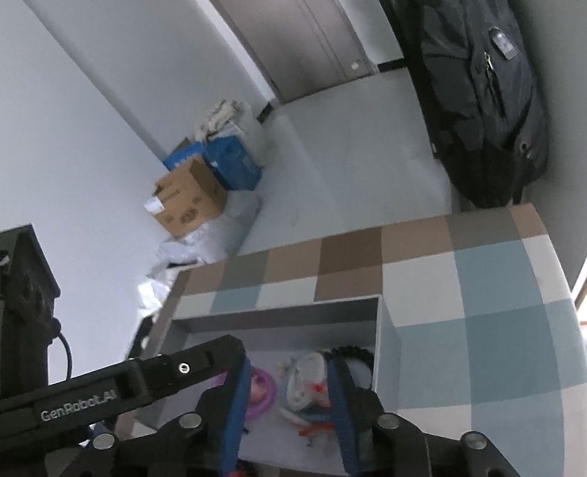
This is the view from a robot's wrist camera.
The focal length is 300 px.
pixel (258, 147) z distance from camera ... 5.0 feet
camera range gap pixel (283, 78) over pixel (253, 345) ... 6.5 feet
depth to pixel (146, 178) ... 3.9 feet
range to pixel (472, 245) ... 0.7 feet
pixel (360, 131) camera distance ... 4.6 feet
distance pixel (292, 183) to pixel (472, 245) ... 3.8 feet
